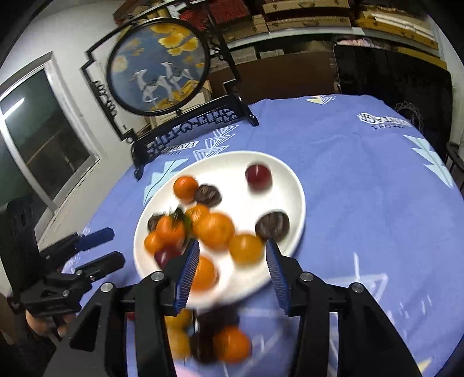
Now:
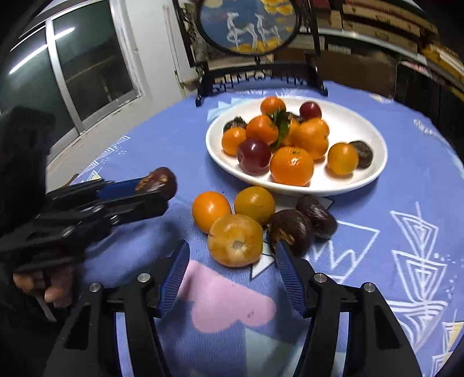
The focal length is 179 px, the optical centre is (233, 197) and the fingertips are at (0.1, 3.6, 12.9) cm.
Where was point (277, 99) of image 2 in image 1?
[186, 178]
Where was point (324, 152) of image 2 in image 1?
[228, 245]
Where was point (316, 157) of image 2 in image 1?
[223, 248]
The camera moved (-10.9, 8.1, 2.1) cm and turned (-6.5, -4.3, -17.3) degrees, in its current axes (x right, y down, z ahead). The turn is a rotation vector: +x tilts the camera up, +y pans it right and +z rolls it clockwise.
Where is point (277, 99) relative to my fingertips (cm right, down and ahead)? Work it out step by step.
In image 1: (186, 178)
Lens distortion: too large to triangulate
Depth ≈ 26.5 cm
Right of the camera ≈ 7.4 cm
Down from the camera ≈ -16.7 cm
Offset = (right, down, depth) − fingertips = (7.4, -16.7, 26.5) − (0.1, 3.6, 12.9) = (7.3, -20.3, 13.6) cm
Between the fingers? no
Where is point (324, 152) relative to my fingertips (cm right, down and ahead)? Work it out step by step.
In image 1: (228, 245)
Lens distortion: too large to triangulate
Depth ≈ 18.8 cm
Right of the camera ≈ 10.9 cm
Down from the camera ≈ -5.3 cm
Offset = (right, down, depth) − fingertips = (10.9, -5.3, 18.8) − (0.1, 3.6, 12.9) = (10.8, -8.9, 5.9) cm
Between the fingers? no
